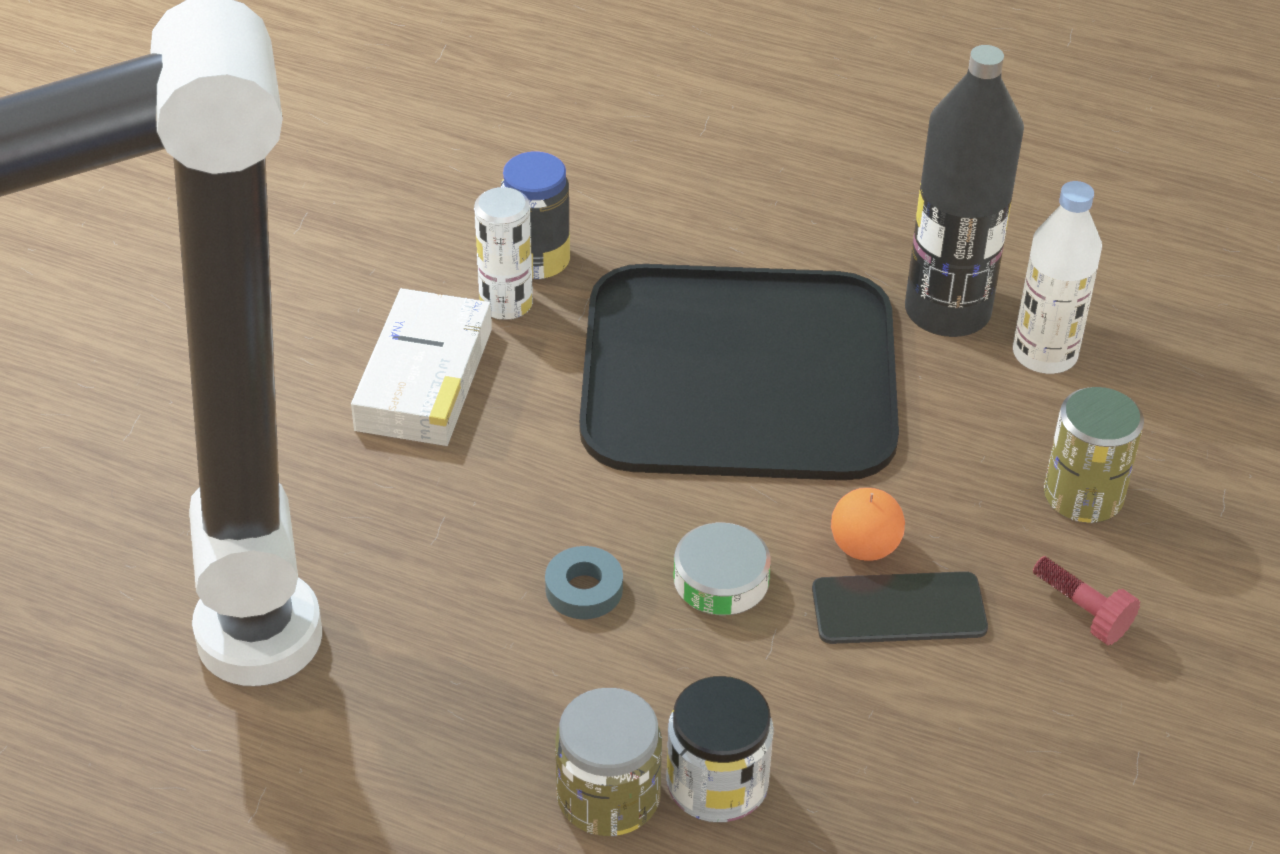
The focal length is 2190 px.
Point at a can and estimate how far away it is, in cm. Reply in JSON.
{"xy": [1093, 454], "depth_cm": 193.7}
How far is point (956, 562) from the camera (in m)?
1.971
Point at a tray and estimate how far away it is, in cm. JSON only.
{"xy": [739, 373], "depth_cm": 213.2}
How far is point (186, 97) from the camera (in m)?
1.430
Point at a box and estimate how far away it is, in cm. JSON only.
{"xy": [422, 367], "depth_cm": 208.3}
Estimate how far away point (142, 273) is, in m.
2.227
